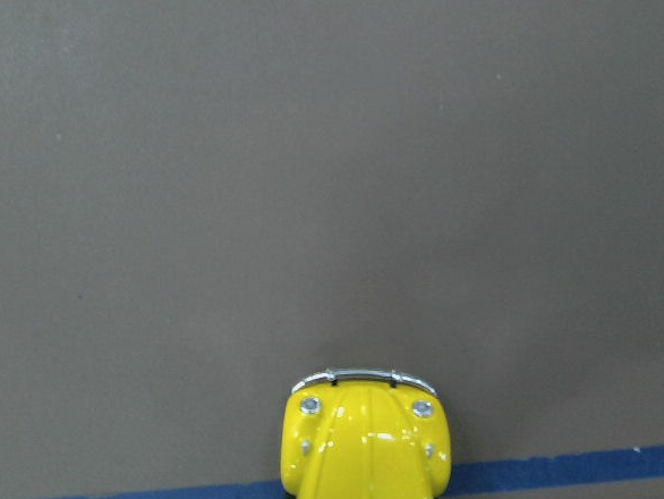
camera depth of pixel column 315, row 107	17.1 cm
range pixel column 173, row 36 to pixel column 30, row 381	12.1 cm
pixel column 451, row 8 z distance from camera	17.3 cm
pixel column 30, row 381 z-depth	16.8 cm
distance from pixel column 359, row 302 to pixel column 610, row 161	9.4 cm
pixel column 173, row 36 distance from lens	17.1 cm
pixel column 622, row 252 distance from lens	17.3 cm
distance camera to pixel column 359, row 302	17.1 cm
